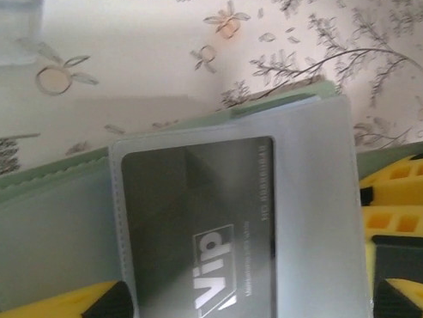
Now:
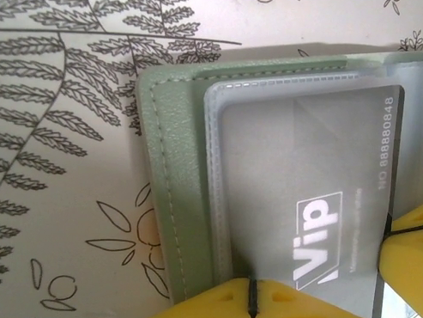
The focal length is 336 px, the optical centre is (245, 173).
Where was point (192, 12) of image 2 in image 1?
out of view
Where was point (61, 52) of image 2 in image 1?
out of view
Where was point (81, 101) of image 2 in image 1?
out of view
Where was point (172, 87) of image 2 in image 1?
out of view
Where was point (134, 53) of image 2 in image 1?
out of view
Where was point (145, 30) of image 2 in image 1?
out of view
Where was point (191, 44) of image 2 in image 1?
out of view
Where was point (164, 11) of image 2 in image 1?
out of view
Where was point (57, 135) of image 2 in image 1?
out of view
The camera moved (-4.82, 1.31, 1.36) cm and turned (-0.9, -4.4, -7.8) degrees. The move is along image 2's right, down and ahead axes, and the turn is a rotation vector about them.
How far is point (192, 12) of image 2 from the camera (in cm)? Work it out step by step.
Same point in image 1: out of view, so can't triangulate
Depth by eye ≈ 7.8 cm
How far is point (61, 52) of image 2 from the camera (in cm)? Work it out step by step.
Same point in image 1: out of view, so can't triangulate
Depth by eye ≈ 6.6 cm
